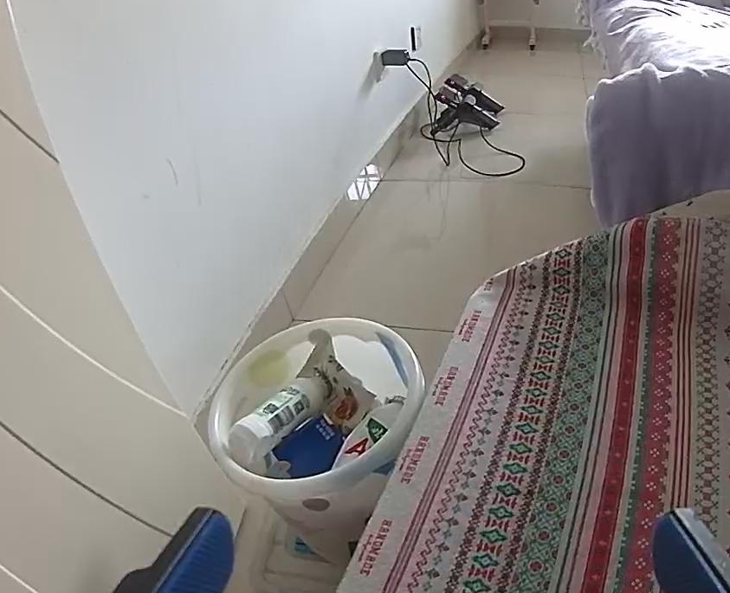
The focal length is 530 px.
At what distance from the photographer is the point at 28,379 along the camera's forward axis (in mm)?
350

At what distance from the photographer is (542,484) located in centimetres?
30.1

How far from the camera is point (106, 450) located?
43.1 centimetres

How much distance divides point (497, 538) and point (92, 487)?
34.9 centimetres

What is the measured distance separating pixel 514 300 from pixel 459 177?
1.16 meters

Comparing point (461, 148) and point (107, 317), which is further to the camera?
point (461, 148)

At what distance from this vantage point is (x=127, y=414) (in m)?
0.47

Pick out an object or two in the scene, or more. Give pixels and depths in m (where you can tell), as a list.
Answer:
- white bottle (278, 414)
- carton (369, 435)
- blue packet (313, 453)
- tiled floor (464, 197): 1.426 m
- small table (681, 483): 0.280 m

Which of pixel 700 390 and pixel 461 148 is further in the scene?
pixel 461 148

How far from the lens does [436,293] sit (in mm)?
1109

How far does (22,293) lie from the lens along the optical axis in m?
0.35

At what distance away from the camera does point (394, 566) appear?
0.906ft

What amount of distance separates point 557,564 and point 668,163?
321 mm

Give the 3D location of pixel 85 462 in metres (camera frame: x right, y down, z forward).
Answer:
(-0.249, 0.132, 0.402)

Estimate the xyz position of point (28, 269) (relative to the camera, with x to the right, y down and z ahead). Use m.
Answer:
(-0.261, -0.031, 0.352)

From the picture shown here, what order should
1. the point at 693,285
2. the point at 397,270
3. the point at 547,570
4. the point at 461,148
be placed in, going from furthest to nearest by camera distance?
the point at 461,148, the point at 397,270, the point at 693,285, the point at 547,570

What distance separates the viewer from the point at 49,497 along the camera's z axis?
35.8 cm
